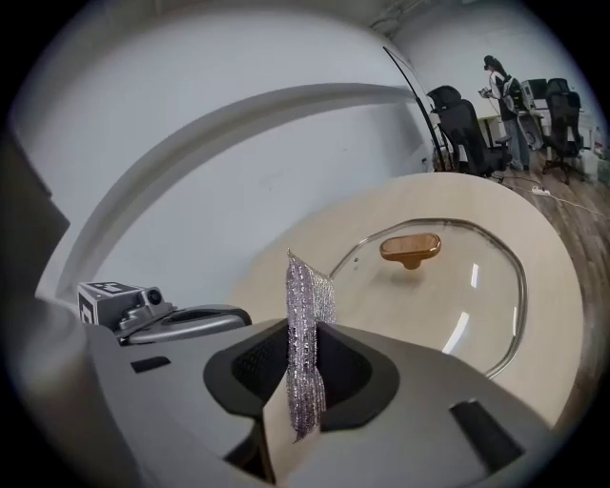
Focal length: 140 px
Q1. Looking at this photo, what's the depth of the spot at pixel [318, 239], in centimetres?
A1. 50.3cm.

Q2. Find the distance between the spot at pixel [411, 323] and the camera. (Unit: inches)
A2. 5.5in.

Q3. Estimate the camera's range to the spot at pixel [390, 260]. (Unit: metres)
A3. 0.159m.

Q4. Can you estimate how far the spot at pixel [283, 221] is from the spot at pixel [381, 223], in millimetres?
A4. 627mm.

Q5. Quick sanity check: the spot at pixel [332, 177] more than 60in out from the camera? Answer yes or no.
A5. No.

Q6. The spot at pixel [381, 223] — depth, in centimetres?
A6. 35.6cm.

